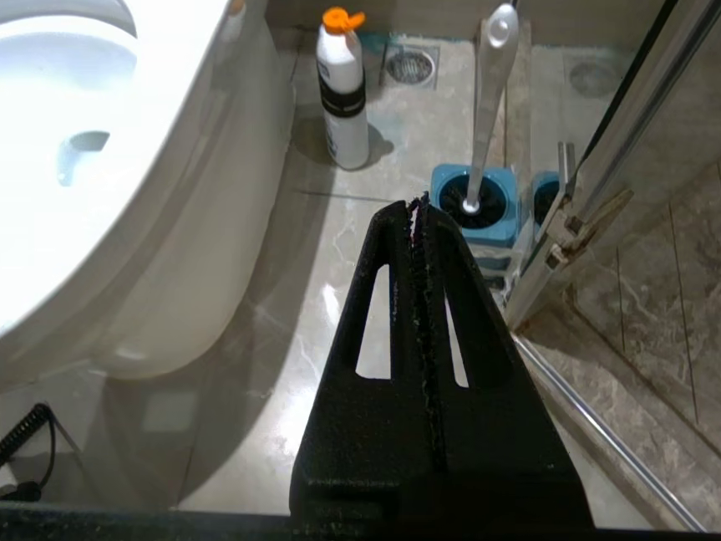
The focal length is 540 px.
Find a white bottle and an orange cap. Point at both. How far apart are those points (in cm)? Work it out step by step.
White bottle: pixel (342, 79), depth ≈ 70.2 cm
Orange cap: pixel (338, 22), depth ≈ 65.0 cm
Offset across the image ≈ 5.4 cm
Depth offset = 70.2 - 65.0 = 5.2 cm
Distance = √(offset across the image² + depth offset²) = √(5.4² + 5.2²) = 7.5 cm
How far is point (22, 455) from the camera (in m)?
0.712
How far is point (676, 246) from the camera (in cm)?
75.6
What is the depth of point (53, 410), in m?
0.735
